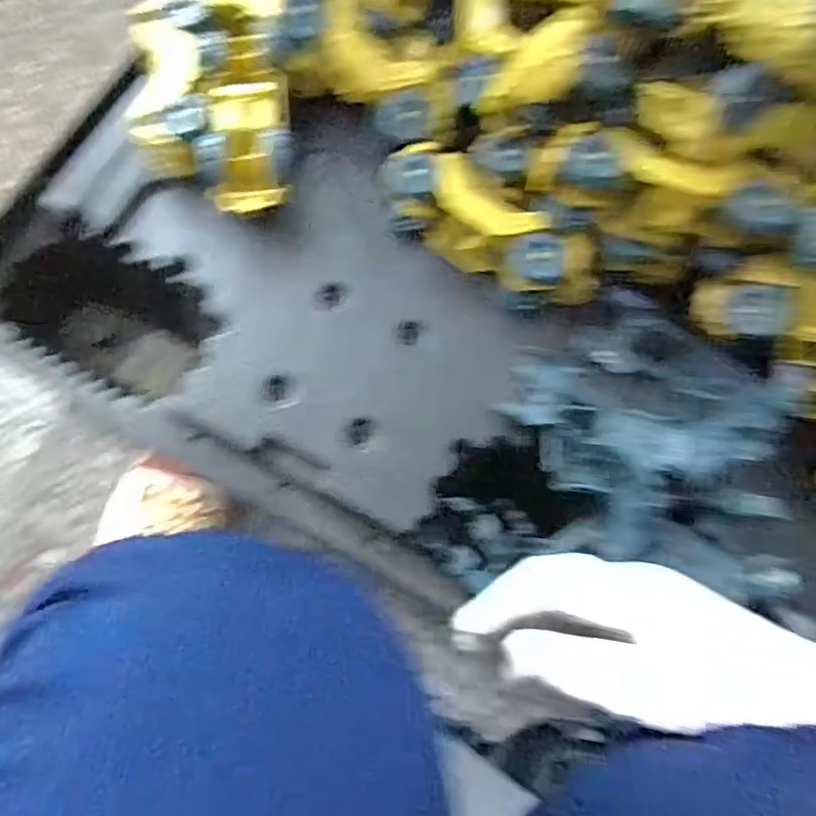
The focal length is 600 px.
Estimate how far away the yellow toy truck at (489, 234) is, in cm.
48.3
